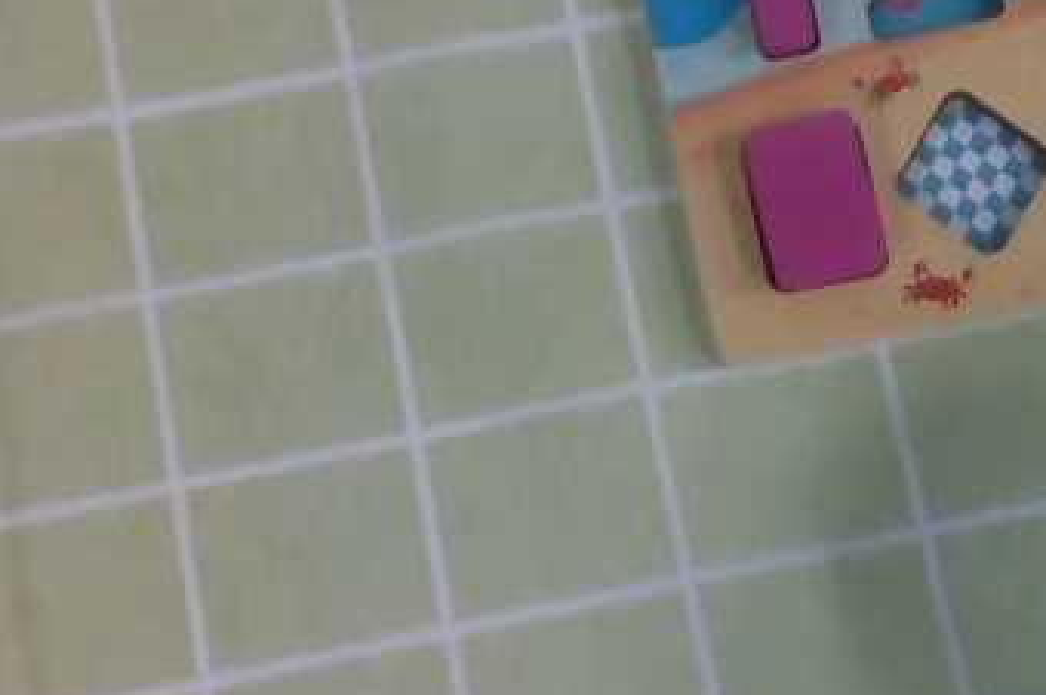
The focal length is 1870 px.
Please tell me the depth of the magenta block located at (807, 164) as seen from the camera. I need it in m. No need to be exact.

0.38

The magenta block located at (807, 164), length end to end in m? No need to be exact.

0.04

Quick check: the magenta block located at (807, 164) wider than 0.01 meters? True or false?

True.

